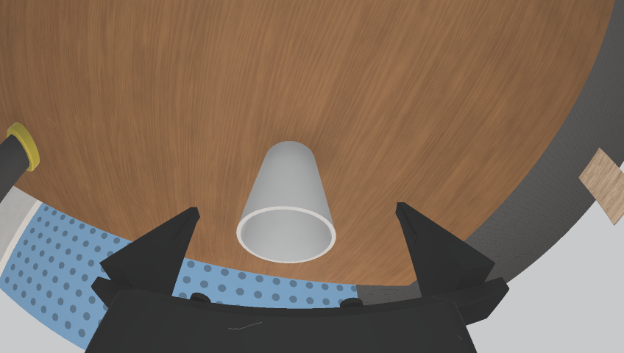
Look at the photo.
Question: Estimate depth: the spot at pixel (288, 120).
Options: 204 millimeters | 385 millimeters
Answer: 204 millimeters

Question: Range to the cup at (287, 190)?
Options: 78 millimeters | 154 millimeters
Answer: 154 millimeters

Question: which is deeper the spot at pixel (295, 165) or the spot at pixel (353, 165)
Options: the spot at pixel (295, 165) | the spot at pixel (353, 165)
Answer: the spot at pixel (353, 165)

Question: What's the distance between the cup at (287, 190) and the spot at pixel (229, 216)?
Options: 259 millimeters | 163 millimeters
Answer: 163 millimeters

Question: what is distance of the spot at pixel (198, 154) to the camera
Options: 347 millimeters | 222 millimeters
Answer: 222 millimeters

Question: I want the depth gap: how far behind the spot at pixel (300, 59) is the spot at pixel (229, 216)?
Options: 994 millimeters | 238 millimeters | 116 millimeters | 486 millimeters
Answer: 116 millimeters

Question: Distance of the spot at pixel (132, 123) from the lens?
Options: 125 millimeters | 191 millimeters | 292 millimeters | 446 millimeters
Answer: 191 millimeters

